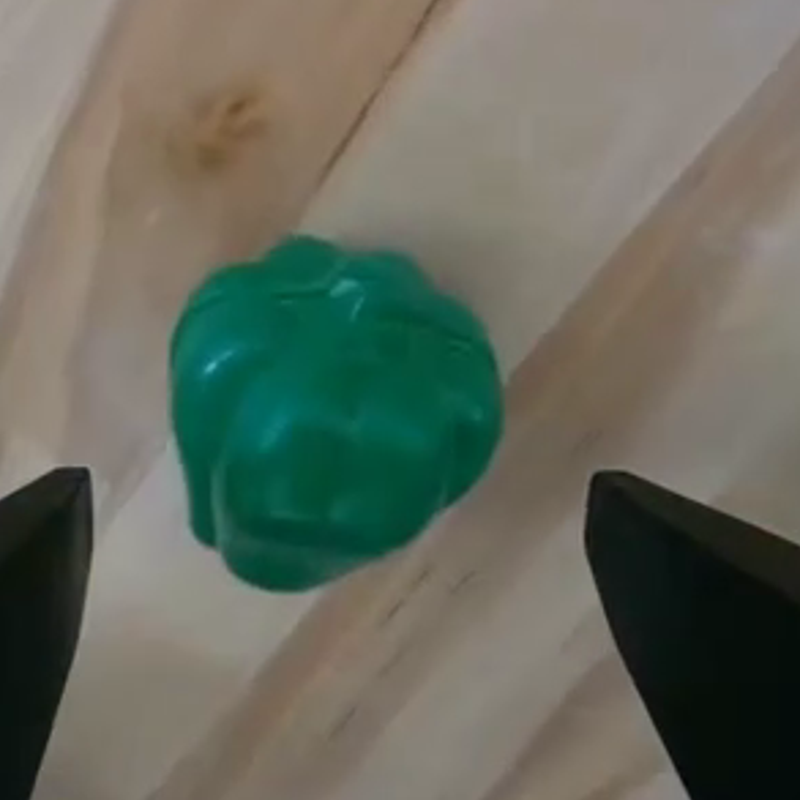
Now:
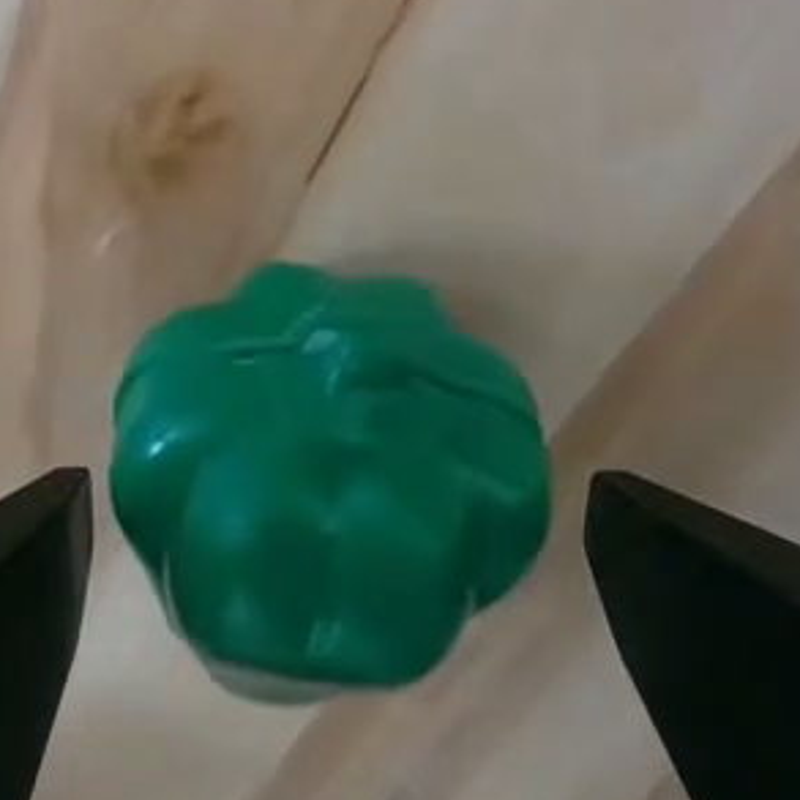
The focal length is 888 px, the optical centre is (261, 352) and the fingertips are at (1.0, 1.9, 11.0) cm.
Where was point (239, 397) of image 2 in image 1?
[280, 328]
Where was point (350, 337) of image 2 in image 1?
[368, 285]
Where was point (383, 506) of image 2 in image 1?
[389, 414]
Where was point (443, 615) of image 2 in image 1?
[426, 499]
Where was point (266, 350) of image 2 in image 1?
[300, 295]
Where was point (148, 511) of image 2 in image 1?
[202, 419]
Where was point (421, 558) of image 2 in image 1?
[416, 454]
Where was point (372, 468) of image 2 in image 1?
[382, 384]
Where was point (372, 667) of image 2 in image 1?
[374, 528]
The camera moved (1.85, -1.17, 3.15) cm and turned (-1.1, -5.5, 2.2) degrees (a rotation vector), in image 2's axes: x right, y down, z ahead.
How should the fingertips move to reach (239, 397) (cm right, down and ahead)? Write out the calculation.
In image 1: (280, 328)
Lens distortion: small
Without the rotation = (280, 328) rotated by (1.1, 5.5, -2.2) degrees = (364, 308)
Parallax in x = 364 - 239 = 125 px
Pixels from centre = 364 - 261 = 103 px
Depth = (focal length * move right - pixels from centre * move ahead) / parallax = (888 * 1.85 - 103 * 3.15) / 125 = (1642.8 - 324.45) / 125 = 1318.35 / 125 = 10.5 cm
Right of the camera = (x - centre x) * depth / focal length = (239 - 261) * 10.5 / 888 = -0.3 cm
Down from the camera = (y - centre y) * depth / focal length = (397 - 352) * 10.5 / 888 = 0.5 cm
Offset = (right, down, depth) - fingertips = (-0.3, 0.5, 10.5) - (1.0, 1.9, 11.0) = (-1.3, -1.4, -0.5) cm
Between the fingers? maybe
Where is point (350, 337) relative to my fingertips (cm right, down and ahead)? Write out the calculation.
In image 1: (368, 285)
Lens distortion: small
Without the rotation = (368, 285) rotated by (1.1, 5.5, -2.2) degrees = (453, 261)
Parallax in x = 453 - 350 = 103 px
Pixels from centre = 453 - 261 = 192 px
Depth = (focal length * move right - pixels from centre * move ahead) / parallax = (888 * 1.85 - 192 * 3.15) / 103 = (1642.8 - 604.8) / 103 = 1038 / 103 = 10.1 cm
Right of the camera = (x - centre x) * depth / focal length = (350 - 261) * 10.1 / 888 = 1.0 cm
Down from the camera = (y - centre y) * depth / focal length = (337 - 352) * 10.1 / 888 = -0.2 cm
Offset = (right, down, depth) - fingertips = (1.0, -0.2, 10.1) - (1.0, 1.9, 11.0) = (0.0, -2.1, -0.9) cm
Between the fingers? no
